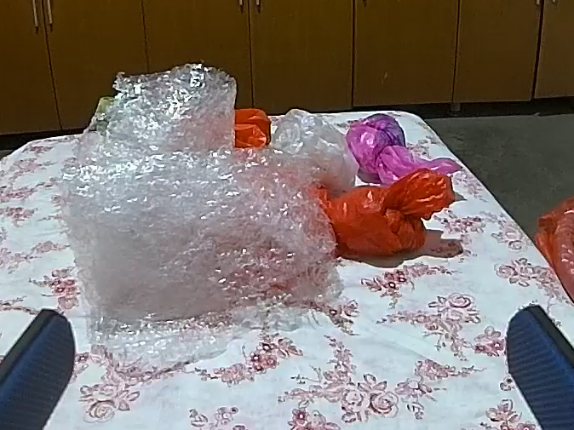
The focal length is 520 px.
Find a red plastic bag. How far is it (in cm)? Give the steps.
Location: (370, 219)
Opposite edges: (385, 188), (397, 253)
Span in the image = √((397 - 385)² + (253 - 188)²) = 66 px
Actual span ≈ 5.4 cm
Depth = focal length · actual span / span in the image = 520 · 5.4 / 66 = 42.5 cm
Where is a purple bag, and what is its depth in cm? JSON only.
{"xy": [374, 139], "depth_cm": 54.6}
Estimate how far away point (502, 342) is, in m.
0.325
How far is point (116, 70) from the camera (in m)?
1.835
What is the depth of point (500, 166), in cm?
169.8
